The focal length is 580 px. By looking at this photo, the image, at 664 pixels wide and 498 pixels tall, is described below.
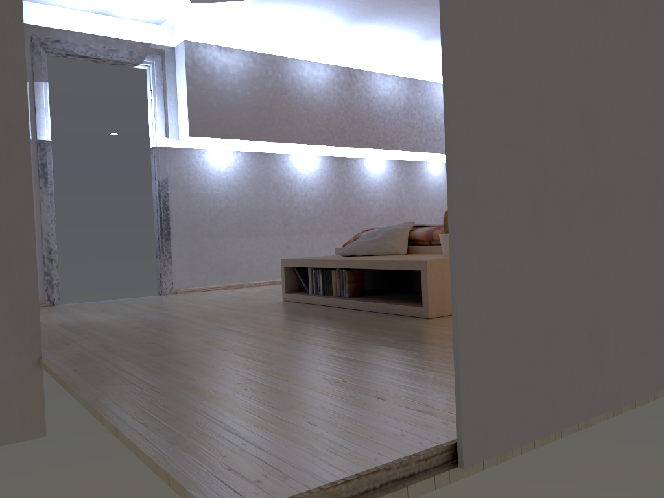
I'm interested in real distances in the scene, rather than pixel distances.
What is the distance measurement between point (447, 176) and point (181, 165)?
4428 millimetres

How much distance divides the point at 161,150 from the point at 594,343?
441 centimetres

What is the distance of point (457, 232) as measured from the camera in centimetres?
107

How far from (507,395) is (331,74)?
16.9 feet

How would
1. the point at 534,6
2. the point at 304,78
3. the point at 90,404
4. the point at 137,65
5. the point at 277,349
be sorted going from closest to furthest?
the point at 534,6
the point at 90,404
the point at 277,349
the point at 137,65
the point at 304,78

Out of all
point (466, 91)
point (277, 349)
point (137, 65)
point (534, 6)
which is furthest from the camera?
point (137, 65)

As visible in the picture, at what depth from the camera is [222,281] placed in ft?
17.7

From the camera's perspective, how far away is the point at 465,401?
3.55 ft

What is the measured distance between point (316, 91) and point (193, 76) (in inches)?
50.7

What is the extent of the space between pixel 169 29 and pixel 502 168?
470 cm

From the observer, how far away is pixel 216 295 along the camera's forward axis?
4861 mm

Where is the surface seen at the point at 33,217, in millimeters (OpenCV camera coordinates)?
(-1233, -130, 2374)

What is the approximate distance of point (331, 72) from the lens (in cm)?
586

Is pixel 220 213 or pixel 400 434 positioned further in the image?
pixel 220 213

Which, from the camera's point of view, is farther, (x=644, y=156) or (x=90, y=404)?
(x=90, y=404)

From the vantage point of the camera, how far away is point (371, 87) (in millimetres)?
6165

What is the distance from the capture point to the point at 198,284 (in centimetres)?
525

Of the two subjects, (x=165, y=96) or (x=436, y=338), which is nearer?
(x=436, y=338)

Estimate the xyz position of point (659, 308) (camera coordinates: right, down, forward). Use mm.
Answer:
(864, 157, 1518)

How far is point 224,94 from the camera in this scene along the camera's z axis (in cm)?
518

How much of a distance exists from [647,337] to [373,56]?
5252 mm

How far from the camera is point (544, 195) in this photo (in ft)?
4.04

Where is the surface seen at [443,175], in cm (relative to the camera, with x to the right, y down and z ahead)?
(137, -91, 710)
